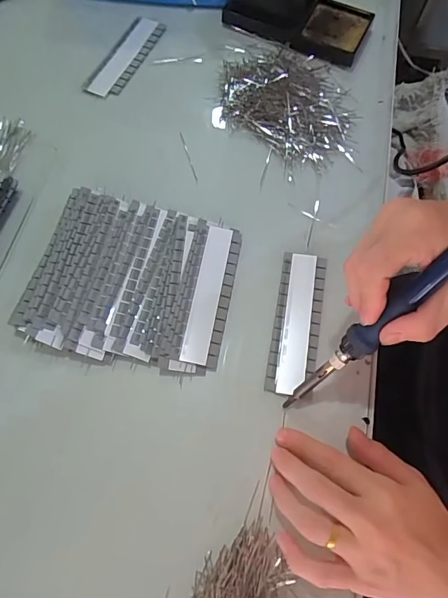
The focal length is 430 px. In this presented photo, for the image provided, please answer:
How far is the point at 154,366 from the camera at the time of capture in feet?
1.14

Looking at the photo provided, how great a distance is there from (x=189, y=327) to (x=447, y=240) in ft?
0.65

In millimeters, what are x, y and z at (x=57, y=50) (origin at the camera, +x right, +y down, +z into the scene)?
(-185, -276, 475)

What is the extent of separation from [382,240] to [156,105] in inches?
11.87

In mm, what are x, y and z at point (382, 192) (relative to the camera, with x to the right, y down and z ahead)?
(155, -104, 420)

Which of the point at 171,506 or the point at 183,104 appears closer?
the point at 171,506

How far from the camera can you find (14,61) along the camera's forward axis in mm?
464

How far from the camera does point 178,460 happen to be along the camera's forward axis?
39.5 centimetres

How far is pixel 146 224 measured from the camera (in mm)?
386

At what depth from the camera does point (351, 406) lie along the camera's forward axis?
0.34 metres

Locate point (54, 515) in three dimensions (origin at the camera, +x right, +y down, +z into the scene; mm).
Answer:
(-144, 183, 363)

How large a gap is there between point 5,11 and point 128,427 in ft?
1.58

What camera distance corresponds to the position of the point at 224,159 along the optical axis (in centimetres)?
43.6

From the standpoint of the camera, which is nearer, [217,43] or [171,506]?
[171,506]

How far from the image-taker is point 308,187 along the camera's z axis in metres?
0.42

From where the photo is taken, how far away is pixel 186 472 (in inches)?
15.31

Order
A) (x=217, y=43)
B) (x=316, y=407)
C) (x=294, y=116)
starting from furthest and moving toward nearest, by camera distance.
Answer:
1. (x=217, y=43)
2. (x=294, y=116)
3. (x=316, y=407)

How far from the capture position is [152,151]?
0.43 metres

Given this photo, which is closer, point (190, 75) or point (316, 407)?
point (316, 407)

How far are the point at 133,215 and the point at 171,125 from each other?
12.4 cm

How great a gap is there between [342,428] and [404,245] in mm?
159

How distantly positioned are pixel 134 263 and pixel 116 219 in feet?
0.15

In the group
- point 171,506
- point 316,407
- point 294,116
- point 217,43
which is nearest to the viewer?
point 316,407
